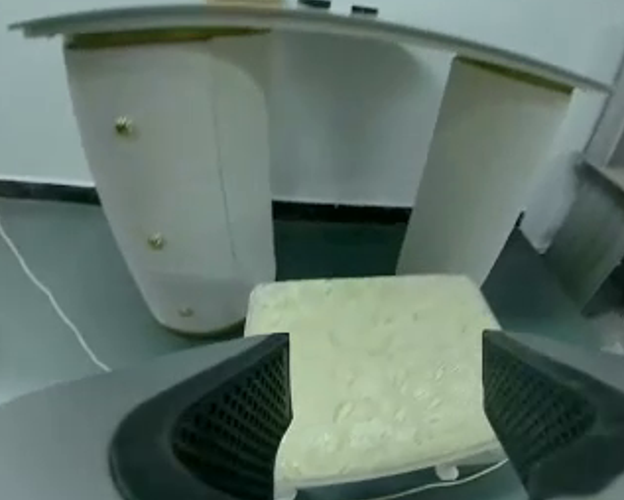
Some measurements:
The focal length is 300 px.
Operator: Which would the camera see as farther away: the spot at pixel 290,294 or the spot at pixel 544,302?
A. the spot at pixel 290,294 B. the spot at pixel 544,302
Robot: B.
Operator: Kindly provide the distance between the spot at pixel 394,75 and the spot at pixel 459,89.
A. 78.2 cm B. 35.8 cm
Robot: B.
Operator: between the spot at pixel 394,75 and the spot at pixel 459,89 which is further from camera
A. the spot at pixel 394,75 B. the spot at pixel 459,89
Robot: A.
Operator: In this photo, does the spot at pixel 485,439 lie less than 75 cm from the point the shot was taken from?
A. Yes B. No
Robot: A.
